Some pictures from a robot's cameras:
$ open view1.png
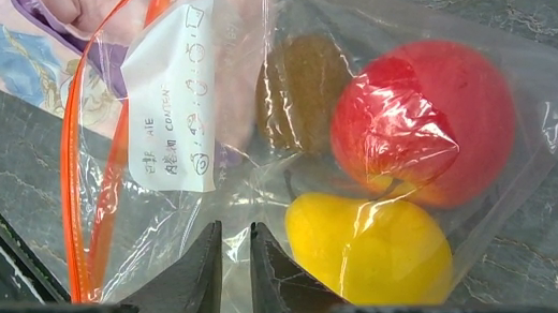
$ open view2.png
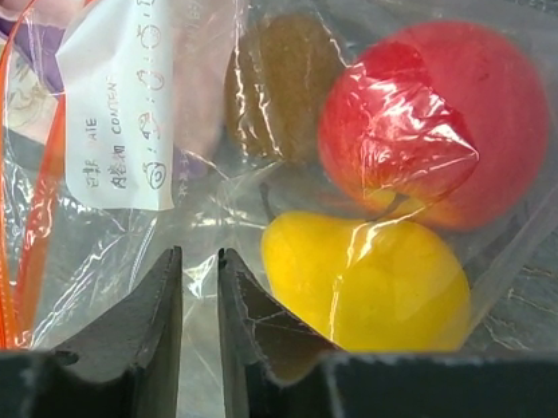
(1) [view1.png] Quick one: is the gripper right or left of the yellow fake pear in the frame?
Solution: Left.
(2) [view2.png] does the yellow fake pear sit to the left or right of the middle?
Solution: Right.
